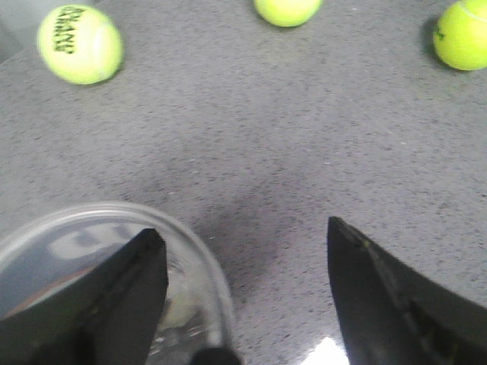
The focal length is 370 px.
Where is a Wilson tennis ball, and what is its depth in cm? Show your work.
Position in the image: (281, 13)
Endpoints: (259, 13), (314, 13)
Size in pixels = 314 - 259 = 55 px
Physical size ~ 5.4 cm
Distance = focal length * physical size / size in pixels = 370 * 5.4 / 55 = 36.3 cm
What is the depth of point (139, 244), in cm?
9.6
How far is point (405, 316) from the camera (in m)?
0.068
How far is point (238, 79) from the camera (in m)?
0.361
